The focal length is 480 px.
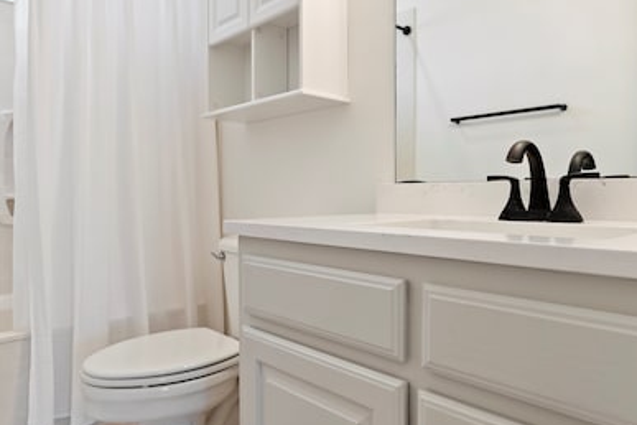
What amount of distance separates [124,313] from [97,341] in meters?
0.15

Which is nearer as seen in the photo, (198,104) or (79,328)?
(79,328)

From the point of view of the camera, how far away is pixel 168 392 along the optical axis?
1433mm

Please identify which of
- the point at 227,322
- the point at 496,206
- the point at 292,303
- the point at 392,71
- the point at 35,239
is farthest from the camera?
the point at 227,322

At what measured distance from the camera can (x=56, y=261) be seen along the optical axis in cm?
177

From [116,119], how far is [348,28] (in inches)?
39.4

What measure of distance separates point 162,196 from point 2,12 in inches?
54.2

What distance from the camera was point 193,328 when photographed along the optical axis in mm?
1868

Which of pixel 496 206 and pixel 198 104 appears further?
pixel 198 104

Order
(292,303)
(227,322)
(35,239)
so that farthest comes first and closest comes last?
1. (227,322)
2. (35,239)
3. (292,303)

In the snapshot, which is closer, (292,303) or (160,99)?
(292,303)

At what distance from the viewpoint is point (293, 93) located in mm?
1464

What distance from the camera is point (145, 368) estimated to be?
145 cm

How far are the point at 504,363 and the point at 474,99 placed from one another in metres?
0.83

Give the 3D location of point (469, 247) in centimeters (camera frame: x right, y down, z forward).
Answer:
(22, 5, 71)

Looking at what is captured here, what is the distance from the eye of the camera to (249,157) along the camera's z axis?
2.05 meters

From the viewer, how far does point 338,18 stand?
5.01 feet

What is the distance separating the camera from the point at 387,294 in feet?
2.67

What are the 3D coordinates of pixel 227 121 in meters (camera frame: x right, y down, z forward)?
(-0.40, -0.40, 2.07)

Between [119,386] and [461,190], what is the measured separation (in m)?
1.12

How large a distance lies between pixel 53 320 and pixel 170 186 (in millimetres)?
670

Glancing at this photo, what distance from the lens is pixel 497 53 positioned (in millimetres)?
1260

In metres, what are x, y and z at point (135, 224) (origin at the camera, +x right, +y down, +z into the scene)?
(-0.74, 0.05, 1.93)
